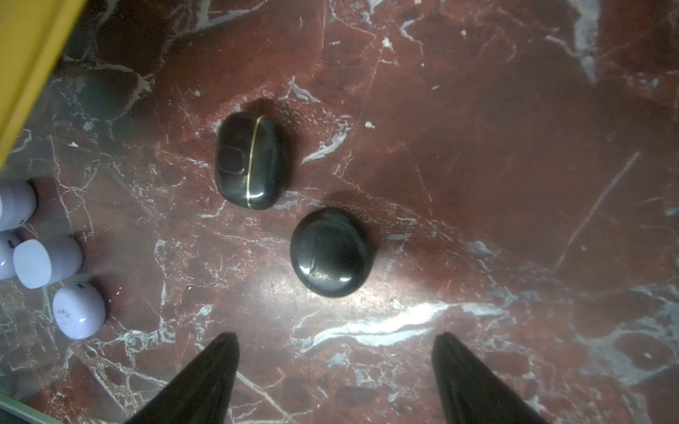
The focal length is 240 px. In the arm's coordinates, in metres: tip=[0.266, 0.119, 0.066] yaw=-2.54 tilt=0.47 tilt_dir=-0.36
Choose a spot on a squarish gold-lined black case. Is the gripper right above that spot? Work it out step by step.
Squarish gold-lined black case: at (251, 162)
Where the gripper would land: (360, 286)
Error right in the picture ≈ -0.059 m
Error up in the picture ≈ 0.072 m
Picture right, in the arm's axes = (cos(yaw), sin(yaw)) = (cos(-2.54), sin(-2.54)) = (-0.824, -0.566)
Picture up, in the arm's axes = (-sin(yaw), cos(yaw)) = (0.566, -0.824)
Move = error right × picture right + error up × picture up = -0.059 × (-0.824, -0.566) + 0.072 × (0.566, -0.824) = (0.089, -0.026) m
Target = tip + move = (0.266, 0.119) + (0.089, -0.026) = (0.355, 0.093) m
Distance to move = √(0.089² + (-0.026)²) = 0.093 m
Lined up (within 0.02 m)? 0.093 ≥ 0.02, so no
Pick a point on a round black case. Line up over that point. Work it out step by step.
Round black case: at (331, 251)
Where the gripper would land: (360, 286)
Error right in the picture ≈ -0.013 m
Error up in the picture ≈ 0.026 m
Picture right, in the arm's axes = (cos(yaw), sin(yaw)) = (cos(-2.54), sin(-2.54)) = (-0.824, -0.566)
Picture up, in the arm's axes = (-sin(yaw), cos(yaw)) = (0.566, -0.824)
Move = error right × picture right + error up × picture up = -0.013 × (-0.824, -0.566) + 0.026 × (0.566, -0.824) = (0.025, -0.014) m
Target = tip + move = (0.266, 0.119) + (0.025, -0.014) = (0.291, 0.105) m
Distance to move = √(0.025² + (-0.014)²) = 0.029 m
Lined up to begin with (within 0.02 m)? 0.029 ≥ 0.02, so no
